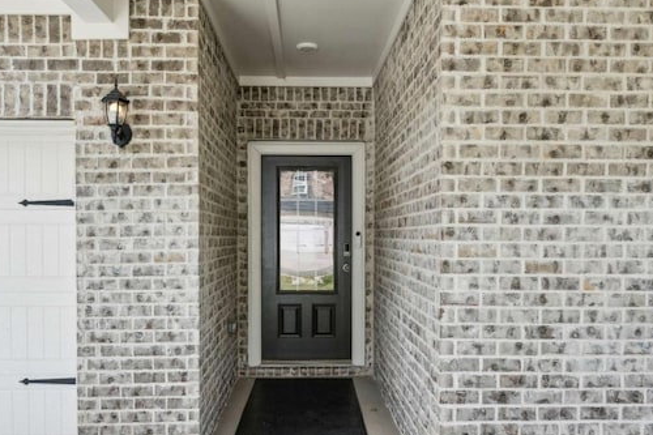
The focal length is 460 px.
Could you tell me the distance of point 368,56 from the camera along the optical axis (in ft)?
13.5

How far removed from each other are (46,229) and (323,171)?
2485 millimetres

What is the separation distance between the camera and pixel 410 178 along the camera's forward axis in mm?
2999

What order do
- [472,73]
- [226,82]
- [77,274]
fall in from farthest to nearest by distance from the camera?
[226,82], [77,274], [472,73]

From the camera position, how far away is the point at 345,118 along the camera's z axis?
454 centimetres

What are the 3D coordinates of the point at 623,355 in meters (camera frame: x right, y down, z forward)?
(1.49, 0.70, 2.33)

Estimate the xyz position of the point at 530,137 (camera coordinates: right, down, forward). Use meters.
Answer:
(1.01, -0.39, 2.35)

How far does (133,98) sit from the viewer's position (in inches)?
112

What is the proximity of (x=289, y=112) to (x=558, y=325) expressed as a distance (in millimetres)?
3082

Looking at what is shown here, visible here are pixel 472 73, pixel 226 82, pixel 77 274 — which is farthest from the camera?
pixel 226 82

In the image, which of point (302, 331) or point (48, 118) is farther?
point (302, 331)

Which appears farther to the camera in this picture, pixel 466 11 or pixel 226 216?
pixel 226 216

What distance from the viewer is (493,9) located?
7.70ft

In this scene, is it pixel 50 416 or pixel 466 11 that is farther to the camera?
pixel 50 416

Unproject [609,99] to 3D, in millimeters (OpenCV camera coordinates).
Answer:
(1411, -583, 2384)

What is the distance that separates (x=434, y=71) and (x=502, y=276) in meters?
1.10

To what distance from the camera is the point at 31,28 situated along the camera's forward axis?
287 cm

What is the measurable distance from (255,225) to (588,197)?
2.94 meters

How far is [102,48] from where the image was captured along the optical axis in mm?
2858

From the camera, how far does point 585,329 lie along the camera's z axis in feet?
7.64

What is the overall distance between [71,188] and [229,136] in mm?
1421

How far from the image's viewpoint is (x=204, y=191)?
302 centimetres

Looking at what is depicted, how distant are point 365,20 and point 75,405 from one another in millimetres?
3293
